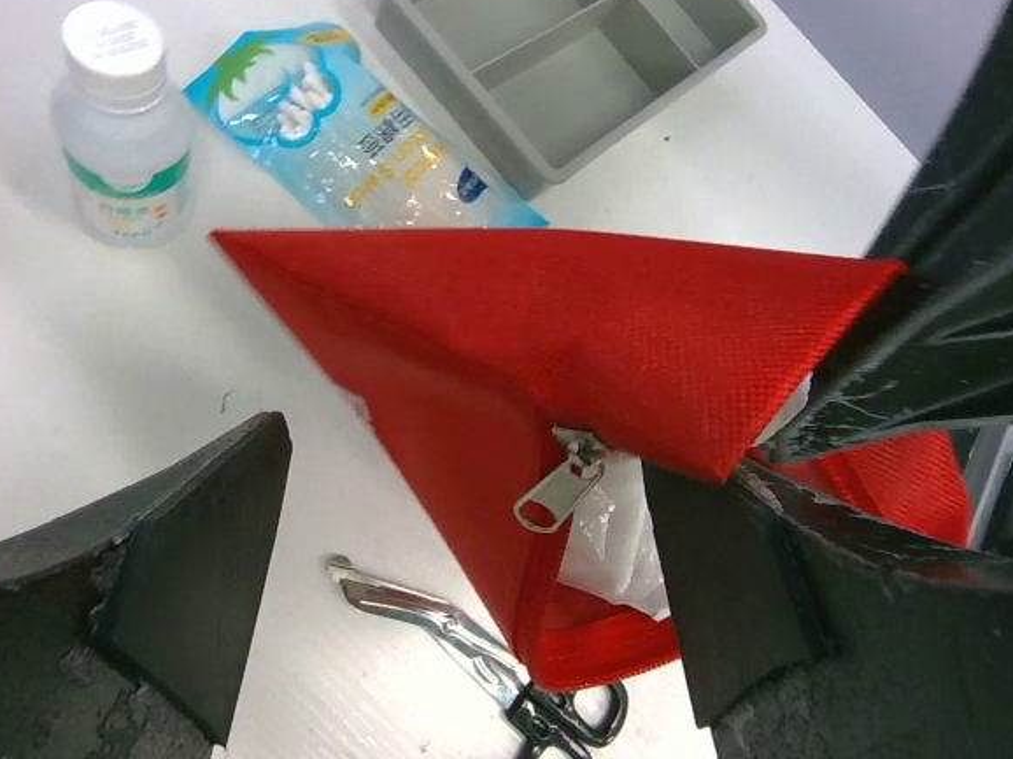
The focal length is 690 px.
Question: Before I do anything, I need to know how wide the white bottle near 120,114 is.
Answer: About 1.7 in.

